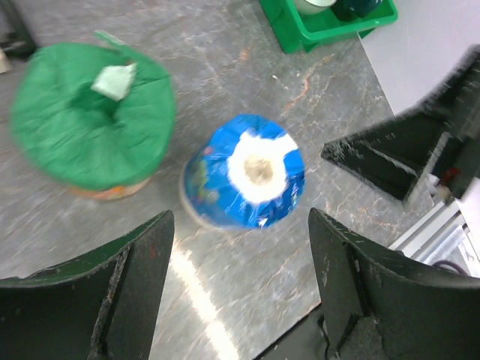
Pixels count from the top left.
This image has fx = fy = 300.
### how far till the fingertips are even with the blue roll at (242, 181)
Projected onto the approach axis, the distance from the fingertips to the blue roll at (242, 181) comes to 9.2 cm.

